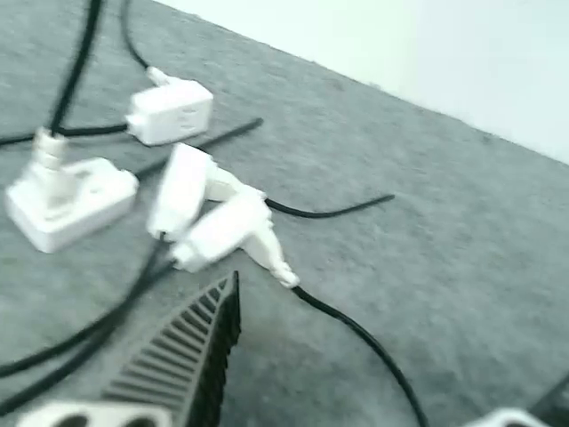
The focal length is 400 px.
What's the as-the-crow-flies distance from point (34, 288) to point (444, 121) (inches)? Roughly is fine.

17 in

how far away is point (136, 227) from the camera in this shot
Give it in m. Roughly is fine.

0.21 m

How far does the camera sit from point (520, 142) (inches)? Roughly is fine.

21 in

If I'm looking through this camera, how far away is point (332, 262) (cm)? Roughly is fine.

26 cm

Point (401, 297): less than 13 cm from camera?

no

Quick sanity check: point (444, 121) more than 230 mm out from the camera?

yes

